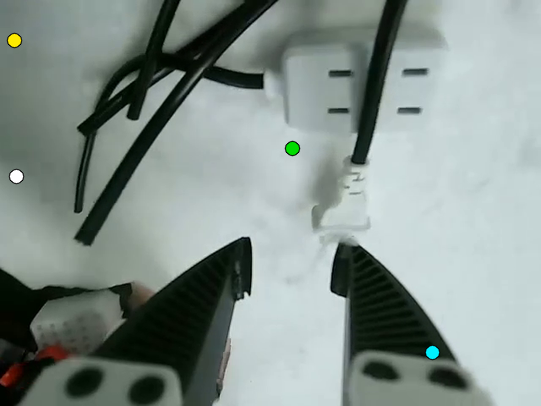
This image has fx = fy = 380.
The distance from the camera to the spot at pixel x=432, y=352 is 8.1 cm.
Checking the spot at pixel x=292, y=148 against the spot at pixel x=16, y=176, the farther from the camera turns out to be the spot at pixel x=16, y=176.
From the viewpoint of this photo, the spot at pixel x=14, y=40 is 14.4 cm away.
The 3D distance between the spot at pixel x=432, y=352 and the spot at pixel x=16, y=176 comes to 19.0 cm.
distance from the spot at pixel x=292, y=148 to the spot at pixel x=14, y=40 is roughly 11.3 cm
